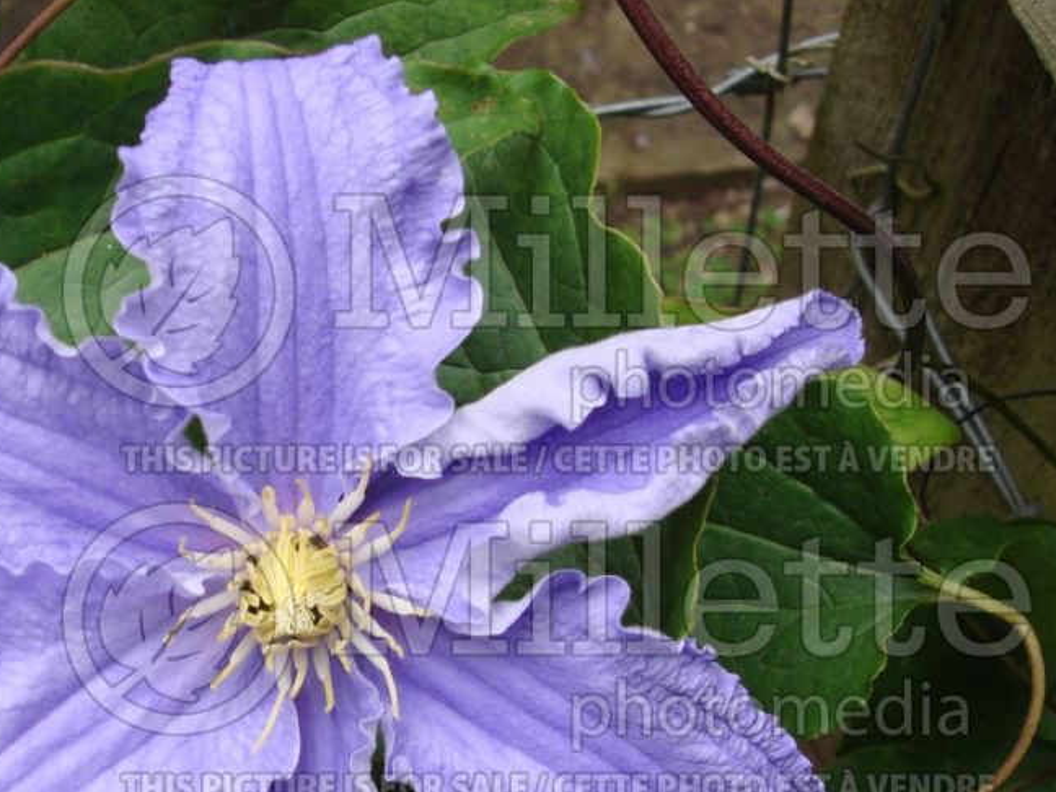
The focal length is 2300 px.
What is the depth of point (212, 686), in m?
0.299
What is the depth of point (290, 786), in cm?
29.9
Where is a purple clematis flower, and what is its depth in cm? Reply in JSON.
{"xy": [282, 594], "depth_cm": 29.3}
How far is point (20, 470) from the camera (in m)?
0.285
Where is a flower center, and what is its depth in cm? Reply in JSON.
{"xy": [300, 592], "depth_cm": 29.3}
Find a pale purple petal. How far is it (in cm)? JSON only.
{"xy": [48, 774], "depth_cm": 28.5}
